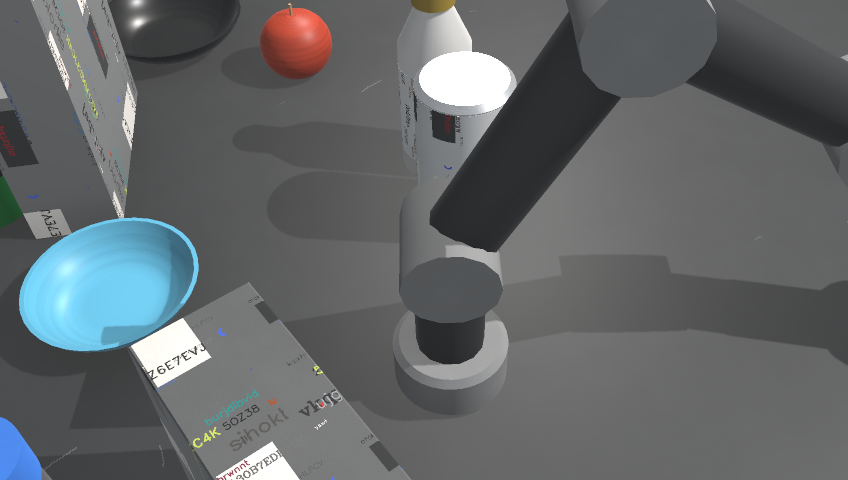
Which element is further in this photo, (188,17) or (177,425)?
(188,17)

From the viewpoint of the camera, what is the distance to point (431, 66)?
555 mm

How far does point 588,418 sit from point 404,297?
0.150 metres

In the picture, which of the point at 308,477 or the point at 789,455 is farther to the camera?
the point at 789,455

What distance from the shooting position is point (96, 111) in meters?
0.606

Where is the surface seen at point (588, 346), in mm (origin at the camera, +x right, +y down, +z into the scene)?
(105, 68, 549)

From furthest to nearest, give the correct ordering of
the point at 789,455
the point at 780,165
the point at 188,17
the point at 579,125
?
the point at 188,17
the point at 780,165
the point at 789,455
the point at 579,125

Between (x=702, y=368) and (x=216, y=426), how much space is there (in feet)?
1.042

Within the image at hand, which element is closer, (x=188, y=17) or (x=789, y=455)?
(x=789, y=455)

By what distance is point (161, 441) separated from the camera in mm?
510

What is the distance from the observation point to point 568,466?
0.491 metres

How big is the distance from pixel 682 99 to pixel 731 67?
0.365 metres

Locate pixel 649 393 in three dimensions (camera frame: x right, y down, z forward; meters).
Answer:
(0.137, 0.094, 0.523)

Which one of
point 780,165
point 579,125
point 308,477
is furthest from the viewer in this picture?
point 780,165

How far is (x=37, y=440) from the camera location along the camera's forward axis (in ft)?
1.683

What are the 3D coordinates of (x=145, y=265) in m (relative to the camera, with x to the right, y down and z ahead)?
(-0.195, 0.018, 0.601)

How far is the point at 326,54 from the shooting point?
0.734 m

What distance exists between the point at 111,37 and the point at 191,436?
1.443 feet

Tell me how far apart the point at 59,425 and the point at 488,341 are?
0.867ft

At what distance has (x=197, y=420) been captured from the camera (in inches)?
13.80

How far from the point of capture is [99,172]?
594 mm

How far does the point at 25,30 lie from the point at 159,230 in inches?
6.17

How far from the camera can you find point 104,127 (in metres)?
0.621
